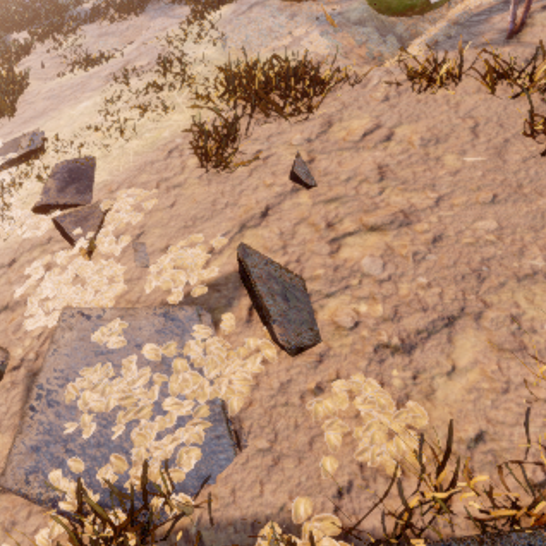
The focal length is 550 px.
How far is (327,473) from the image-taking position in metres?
3.62

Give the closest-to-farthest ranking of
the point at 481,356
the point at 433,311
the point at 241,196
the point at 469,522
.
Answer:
the point at 469,522 → the point at 481,356 → the point at 433,311 → the point at 241,196

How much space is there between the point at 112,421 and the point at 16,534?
930 mm

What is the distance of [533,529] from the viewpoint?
9.82 feet

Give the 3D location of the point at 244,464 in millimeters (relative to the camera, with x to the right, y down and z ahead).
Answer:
(-221, 1212, 3767)

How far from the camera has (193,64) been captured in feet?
28.9

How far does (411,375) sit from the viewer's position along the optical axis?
13.2 ft

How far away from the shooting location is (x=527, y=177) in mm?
5201

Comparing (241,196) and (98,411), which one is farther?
(241,196)

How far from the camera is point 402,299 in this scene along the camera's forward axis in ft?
14.7

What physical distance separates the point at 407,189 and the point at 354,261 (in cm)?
104

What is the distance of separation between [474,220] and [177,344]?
2681 millimetres

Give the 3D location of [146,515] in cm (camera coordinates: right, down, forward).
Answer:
(-83, 152, 362)

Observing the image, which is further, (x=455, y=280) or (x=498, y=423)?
(x=455, y=280)

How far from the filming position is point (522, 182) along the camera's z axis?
5165 millimetres

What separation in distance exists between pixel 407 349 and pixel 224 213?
2.39 metres

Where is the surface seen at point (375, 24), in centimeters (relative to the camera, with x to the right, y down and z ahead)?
(161, -407, 891)

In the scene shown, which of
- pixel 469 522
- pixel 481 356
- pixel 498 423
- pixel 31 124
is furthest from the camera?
pixel 31 124

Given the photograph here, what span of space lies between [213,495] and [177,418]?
597 mm

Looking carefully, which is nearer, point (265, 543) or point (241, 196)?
point (265, 543)

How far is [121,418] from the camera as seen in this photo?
13.3ft

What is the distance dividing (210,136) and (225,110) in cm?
97

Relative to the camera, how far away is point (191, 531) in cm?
353
